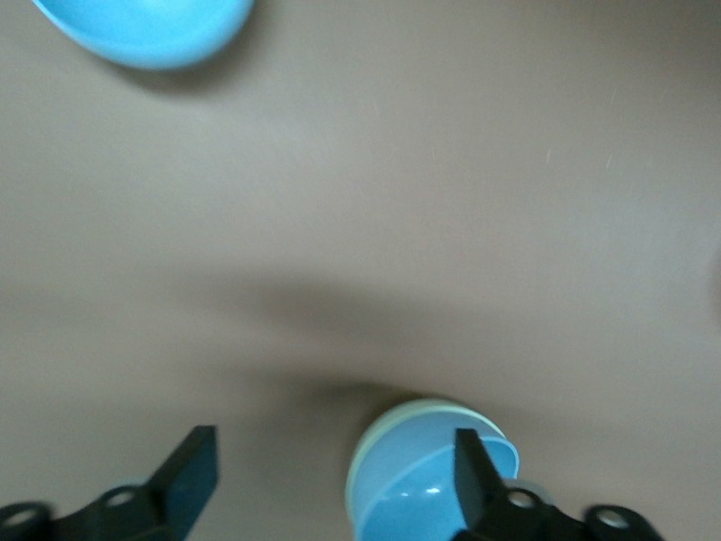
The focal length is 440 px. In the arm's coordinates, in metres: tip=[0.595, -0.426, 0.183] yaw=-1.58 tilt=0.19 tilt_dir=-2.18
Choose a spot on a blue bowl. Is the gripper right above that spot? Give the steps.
Blue bowl: pixel (147, 34)
Spot straight below the gripper: (313, 307)
Offset right in the image ≈ -0.103 m
Offset up in the image ≈ 0.198 m
Image right, in the arm's axes = (cos(yaw), sin(yaw)) = (cos(-1.58), sin(-1.58)) = (-0.009, -1.000)
Image up, in the arm's axes = (-sin(yaw), cos(yaw)) = (1.000, -0.009)
Move = offset right · image right + offset up · image up = -0.103 · (-0.009, -1.000) + 0.198 · (1.000, -0.009) = (0.199, 0.101) m
Target = tip + move = (0.595, -0.426) + (0.199, 0.101) = (0.794, -0.325) m
Length of the move = √(0.199² + 0.101²) = 0.223 m
Lined up (within 0.02 m)? 0.223 ≥ 0.02, so no
